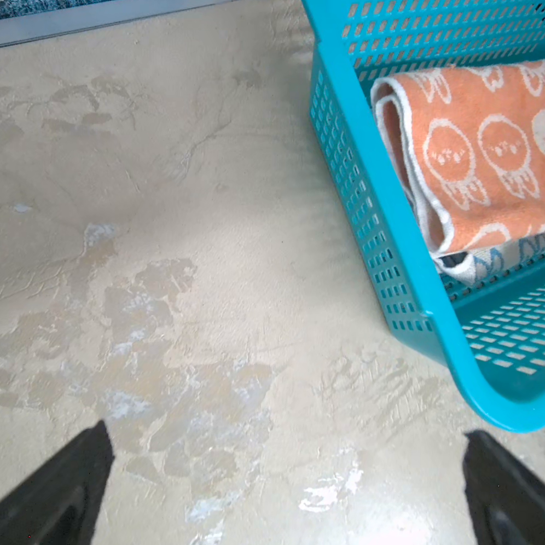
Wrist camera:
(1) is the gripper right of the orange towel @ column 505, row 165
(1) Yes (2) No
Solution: 2
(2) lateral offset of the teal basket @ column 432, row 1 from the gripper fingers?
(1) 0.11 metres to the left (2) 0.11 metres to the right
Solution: 2
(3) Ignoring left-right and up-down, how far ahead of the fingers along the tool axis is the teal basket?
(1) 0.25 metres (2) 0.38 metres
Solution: 1
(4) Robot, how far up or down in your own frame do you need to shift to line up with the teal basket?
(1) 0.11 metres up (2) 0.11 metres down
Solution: 1
